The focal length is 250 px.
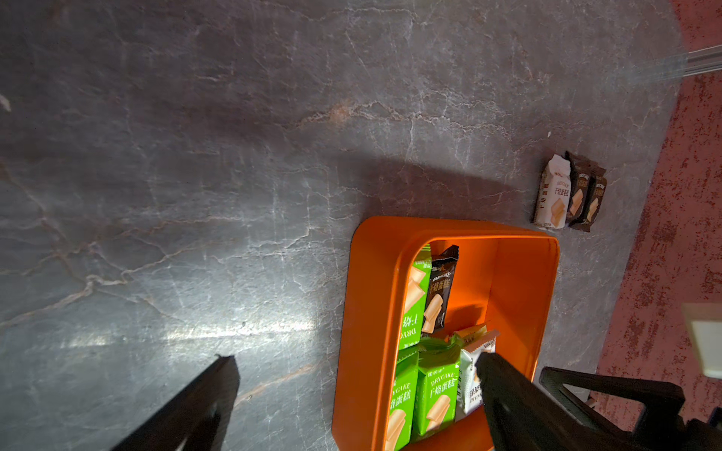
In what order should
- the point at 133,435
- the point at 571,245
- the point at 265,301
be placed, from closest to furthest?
the point at 133,435 < the point at 265,301 < the point at 571,245

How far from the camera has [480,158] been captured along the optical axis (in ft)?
0.80

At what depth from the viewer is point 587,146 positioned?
1.174 feet

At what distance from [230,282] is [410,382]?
0.15m

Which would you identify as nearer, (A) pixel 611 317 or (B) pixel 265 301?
(B) pixel 265 301

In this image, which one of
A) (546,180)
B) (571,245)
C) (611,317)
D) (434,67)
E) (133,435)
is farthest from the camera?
(611,317)

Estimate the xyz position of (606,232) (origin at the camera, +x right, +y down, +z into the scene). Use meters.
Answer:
(0.446, 0.015, 0.454)

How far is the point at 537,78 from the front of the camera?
26.9cm

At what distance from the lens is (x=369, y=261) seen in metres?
0.17

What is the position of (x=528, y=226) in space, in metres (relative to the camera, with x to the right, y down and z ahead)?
(0.211, 0.004, 0.312)

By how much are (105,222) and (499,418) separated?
17.8 centimetres

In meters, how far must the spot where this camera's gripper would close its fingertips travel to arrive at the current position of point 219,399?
0.05

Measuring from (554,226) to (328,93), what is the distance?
0.31 metres

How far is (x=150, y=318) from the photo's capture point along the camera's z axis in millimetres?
132

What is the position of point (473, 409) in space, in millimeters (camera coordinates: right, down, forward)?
(115, 173, 252)

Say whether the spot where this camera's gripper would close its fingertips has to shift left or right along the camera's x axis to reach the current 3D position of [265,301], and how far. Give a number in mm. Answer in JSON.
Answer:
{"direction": "left", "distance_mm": 59}

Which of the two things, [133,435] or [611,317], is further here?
[611,317]

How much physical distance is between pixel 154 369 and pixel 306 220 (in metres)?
0.11

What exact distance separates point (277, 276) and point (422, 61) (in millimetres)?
179

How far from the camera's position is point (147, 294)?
0.13 m

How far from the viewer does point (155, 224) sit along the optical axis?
12.6 cm

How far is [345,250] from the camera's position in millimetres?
185

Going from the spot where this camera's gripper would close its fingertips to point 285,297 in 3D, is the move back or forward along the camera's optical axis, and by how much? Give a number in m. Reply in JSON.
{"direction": "forward", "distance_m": 0.072}

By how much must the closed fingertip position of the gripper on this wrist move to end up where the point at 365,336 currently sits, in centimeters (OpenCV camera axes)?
(0.5, 1.9, 7.2)

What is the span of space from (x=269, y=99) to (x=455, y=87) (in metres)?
0.15

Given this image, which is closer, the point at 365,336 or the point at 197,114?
the point at 197,114

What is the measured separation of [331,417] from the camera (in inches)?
8.05
